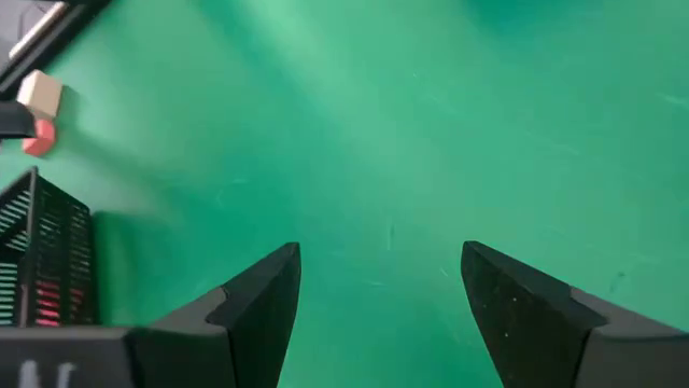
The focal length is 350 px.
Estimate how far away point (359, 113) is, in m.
0.224
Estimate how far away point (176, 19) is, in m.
0.379
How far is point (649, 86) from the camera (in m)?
0.157
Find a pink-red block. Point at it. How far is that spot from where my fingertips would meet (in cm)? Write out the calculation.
Where the fingertips would meet: pixel (378, 255), depth ~ 10.9 cm
Pink-red block: pixel (46, 136), depth ~ 39.0 cm
Ahead = object depth - fingertip depth = 39.0 - 10.9 = 28.1 cm
Right of the fingertips ~ -34.9 cm
Down from the fingertips ~ -8.6 cm
Straight-line distance = sqrt(ahead**2 + right**2 + down**2) = sqrt(28.1**2 + (-34.9)**2 + (-8.6)**2) = 45.6 cm
